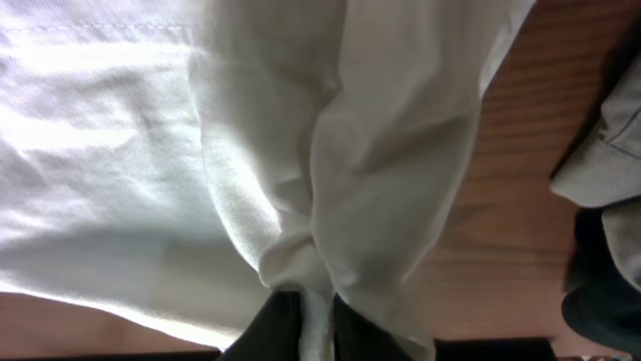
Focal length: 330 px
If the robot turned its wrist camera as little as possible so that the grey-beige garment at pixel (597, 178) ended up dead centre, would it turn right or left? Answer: right
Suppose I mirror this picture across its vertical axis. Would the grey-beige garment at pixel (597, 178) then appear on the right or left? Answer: left
